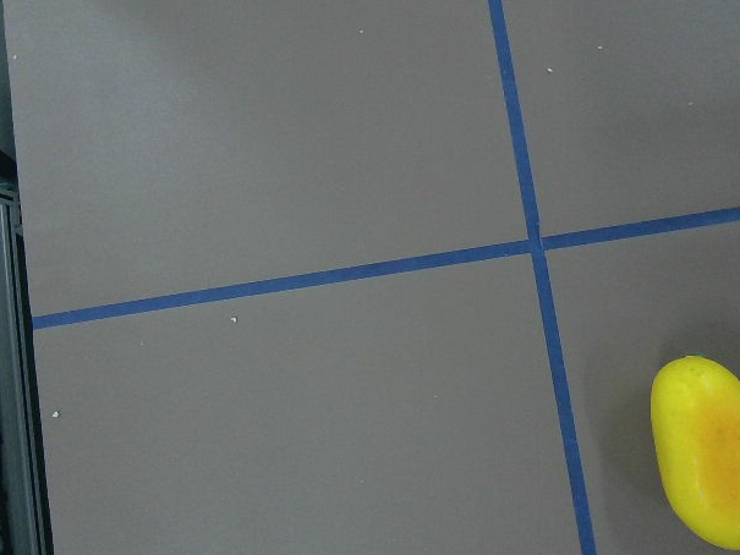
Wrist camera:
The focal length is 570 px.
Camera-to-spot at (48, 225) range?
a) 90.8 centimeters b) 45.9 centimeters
b
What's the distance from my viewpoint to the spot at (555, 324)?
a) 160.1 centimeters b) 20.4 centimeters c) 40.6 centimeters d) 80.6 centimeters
c
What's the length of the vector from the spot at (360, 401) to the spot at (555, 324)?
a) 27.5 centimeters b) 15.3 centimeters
b
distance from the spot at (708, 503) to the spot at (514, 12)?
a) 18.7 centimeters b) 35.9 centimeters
b
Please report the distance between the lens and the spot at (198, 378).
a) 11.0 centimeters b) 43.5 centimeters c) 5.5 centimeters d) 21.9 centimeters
b
